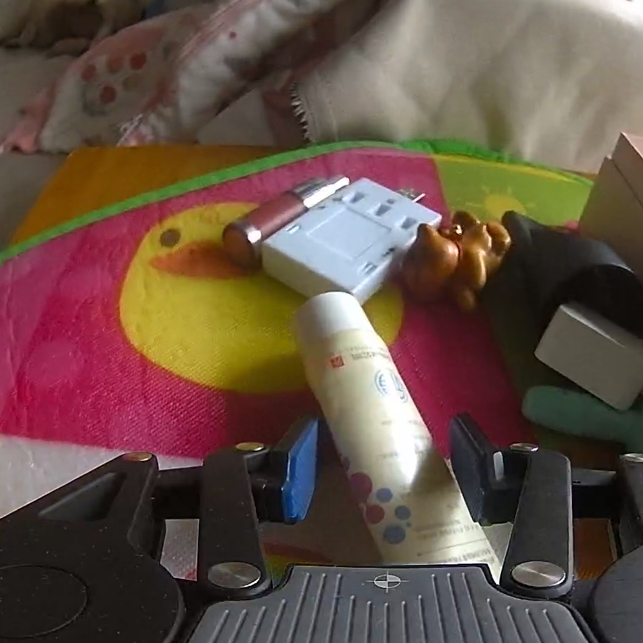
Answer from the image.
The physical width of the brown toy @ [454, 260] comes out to 3.4 centimeters.
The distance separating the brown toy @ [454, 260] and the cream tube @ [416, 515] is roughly 11.7 centimeters.
